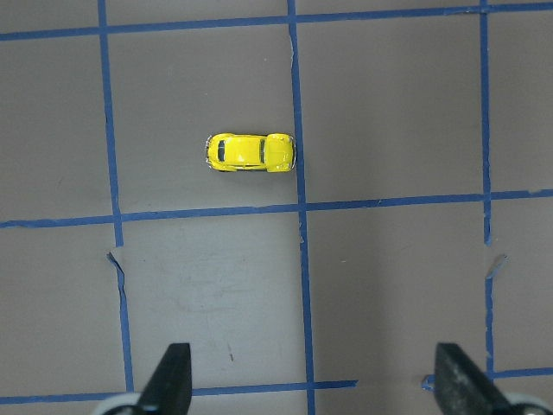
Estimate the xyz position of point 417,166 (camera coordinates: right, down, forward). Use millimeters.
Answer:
(178, -52, 518)

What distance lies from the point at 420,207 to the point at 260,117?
239 millimetres

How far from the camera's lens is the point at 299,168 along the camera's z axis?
0.518 metres

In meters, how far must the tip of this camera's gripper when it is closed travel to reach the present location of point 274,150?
0.349

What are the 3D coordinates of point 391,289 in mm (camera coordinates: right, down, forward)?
(147, 109, 527)

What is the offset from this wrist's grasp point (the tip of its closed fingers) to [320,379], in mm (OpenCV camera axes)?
(41, 173, 373)

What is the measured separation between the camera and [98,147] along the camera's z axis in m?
0.514

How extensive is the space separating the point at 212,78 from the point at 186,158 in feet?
0.354

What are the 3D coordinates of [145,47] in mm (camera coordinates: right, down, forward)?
(-171, -202, 507)

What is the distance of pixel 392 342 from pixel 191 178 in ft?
1.125

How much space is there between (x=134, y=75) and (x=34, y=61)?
5.07 inches

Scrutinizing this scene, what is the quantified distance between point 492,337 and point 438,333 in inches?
2.89

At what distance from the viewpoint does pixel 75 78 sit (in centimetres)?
50.8

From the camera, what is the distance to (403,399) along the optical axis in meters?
0.536

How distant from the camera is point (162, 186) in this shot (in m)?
0.518

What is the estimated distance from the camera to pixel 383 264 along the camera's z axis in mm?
525

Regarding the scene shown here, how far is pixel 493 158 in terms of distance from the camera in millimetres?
518

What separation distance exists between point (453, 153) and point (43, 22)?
0.549 m

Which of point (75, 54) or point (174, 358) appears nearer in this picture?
point (174, 358)

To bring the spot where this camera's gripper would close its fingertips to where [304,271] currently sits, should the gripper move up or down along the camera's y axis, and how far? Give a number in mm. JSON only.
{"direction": "down", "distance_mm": 26}

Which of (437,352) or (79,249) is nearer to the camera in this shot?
(437,352)

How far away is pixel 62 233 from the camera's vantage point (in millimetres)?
520

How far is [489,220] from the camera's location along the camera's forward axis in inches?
20.57

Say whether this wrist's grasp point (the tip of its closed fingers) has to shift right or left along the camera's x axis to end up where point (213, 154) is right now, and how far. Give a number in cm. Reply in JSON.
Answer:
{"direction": "left", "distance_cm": 9.3}
